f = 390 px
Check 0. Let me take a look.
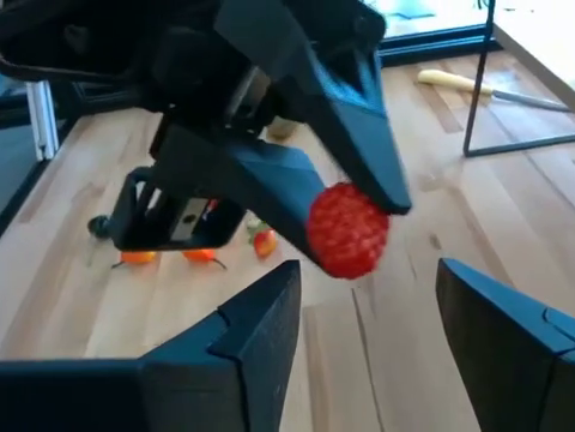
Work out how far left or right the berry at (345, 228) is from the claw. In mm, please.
9 mm left
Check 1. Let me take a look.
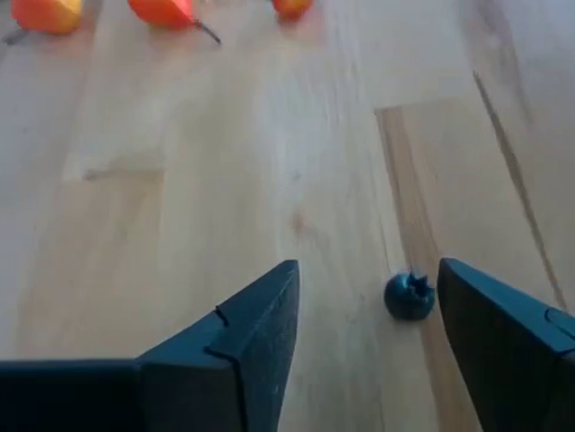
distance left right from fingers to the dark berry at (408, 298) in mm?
11 mm right
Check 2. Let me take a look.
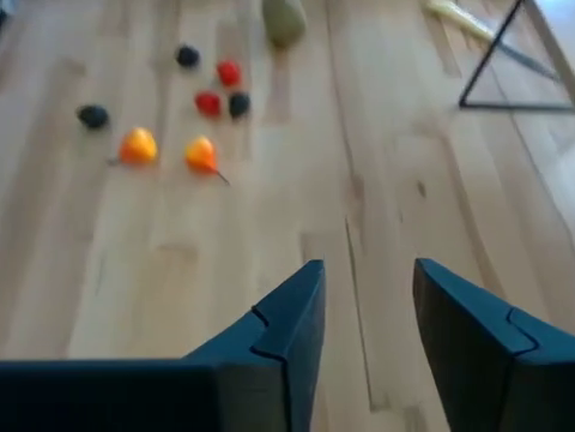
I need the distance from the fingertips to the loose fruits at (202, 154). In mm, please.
296 mm
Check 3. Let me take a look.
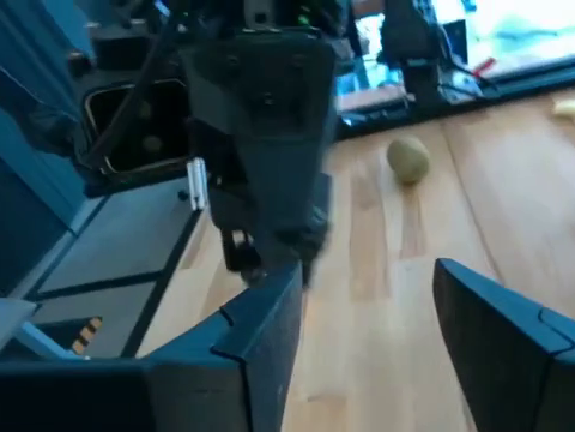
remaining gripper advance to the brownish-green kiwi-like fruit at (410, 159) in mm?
386 mm
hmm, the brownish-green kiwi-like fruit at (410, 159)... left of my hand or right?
right
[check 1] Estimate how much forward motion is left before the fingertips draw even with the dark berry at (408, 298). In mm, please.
8 mm
